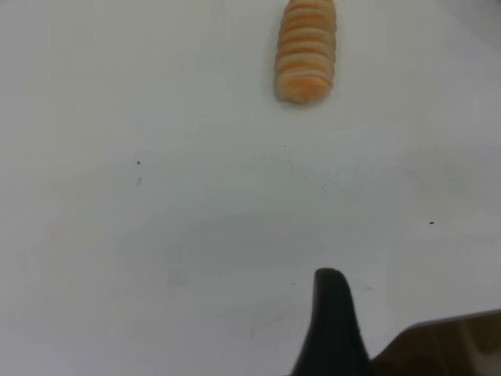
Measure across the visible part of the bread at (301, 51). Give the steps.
Real size: about 6.3 cm
Opposite edges: (277, 50), (335, 53)
Size in the image = sqrt((335 - 277)^2 + (53 - 50)^2) = 58 px
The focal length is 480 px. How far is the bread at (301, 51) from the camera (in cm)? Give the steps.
Depth = focal length * real size / size in the image = 480 * 6.3 / 58 = 52.1 cm
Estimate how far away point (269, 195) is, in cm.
48.4
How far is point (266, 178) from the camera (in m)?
0.49
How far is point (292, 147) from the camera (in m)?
0.51
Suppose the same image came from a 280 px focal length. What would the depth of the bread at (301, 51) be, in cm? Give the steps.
Depth = focal length * real size / size in the image = 280 * 6.3 / 58 = 30.4 cm
